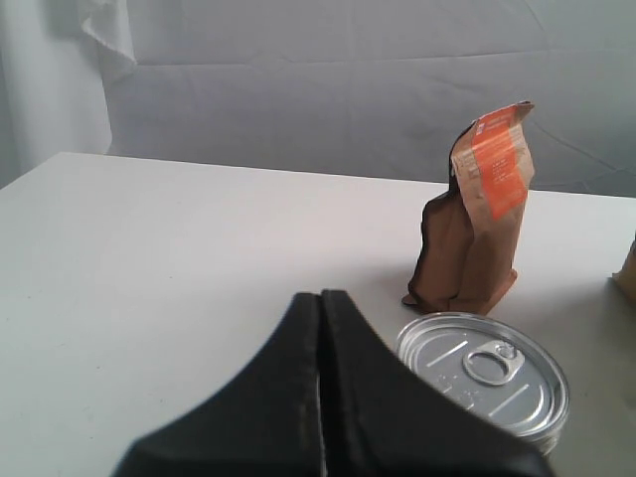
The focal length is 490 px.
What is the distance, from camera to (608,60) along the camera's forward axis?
79.5 centimetres

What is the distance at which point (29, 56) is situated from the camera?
773 mm

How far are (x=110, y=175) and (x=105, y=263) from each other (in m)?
0.211

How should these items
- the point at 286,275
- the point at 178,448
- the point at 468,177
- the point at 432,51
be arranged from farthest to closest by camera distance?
the point at 432,51 > the point at 286,275 > the point at 468,177 > the point at 178,448

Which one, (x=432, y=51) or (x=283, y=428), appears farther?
(x=432, y=51)

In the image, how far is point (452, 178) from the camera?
365 millimetres

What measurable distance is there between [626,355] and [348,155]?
1.944ft

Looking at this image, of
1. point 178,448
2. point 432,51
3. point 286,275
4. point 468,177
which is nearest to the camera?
point 178,448

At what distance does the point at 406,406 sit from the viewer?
0.068 metres

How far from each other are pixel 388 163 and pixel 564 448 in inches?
25.11

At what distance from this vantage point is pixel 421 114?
0.858 metres

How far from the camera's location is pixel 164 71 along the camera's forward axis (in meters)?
0.869

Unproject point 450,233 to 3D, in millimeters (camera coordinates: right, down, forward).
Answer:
(105, 13, 384)

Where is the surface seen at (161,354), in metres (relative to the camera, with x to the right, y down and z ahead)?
(-0.117, 0.104, 0.373)

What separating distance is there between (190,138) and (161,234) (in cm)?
44.7

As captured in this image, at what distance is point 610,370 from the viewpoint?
0.378 metres

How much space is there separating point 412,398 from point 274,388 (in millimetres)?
20

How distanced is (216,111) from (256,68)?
11.4cm

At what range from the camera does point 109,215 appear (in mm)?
554

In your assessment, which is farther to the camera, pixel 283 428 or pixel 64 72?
pixel 64 72

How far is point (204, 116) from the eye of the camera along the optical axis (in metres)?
0.904

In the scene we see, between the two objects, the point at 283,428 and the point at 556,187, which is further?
the point at 556,187

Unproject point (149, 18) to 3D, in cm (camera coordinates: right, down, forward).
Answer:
(-28.0, -33.3, 83.1)
